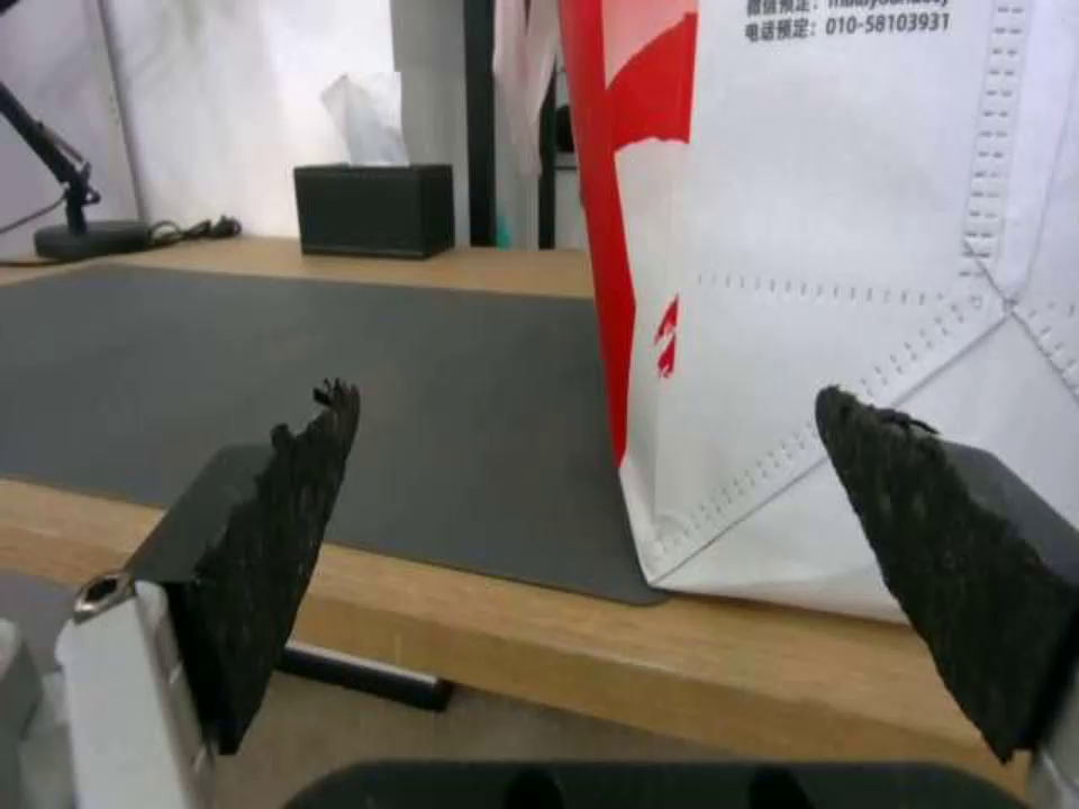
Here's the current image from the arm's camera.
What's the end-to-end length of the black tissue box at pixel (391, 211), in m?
That's around 0.229 m.
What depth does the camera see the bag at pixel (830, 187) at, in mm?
The camera is 192 mm from the bag at pixel (830, 187).
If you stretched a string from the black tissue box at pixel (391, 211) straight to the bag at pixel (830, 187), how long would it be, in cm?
I'd say 68.4 cm.
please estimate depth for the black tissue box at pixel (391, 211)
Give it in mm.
I'd estimate 780 mm.
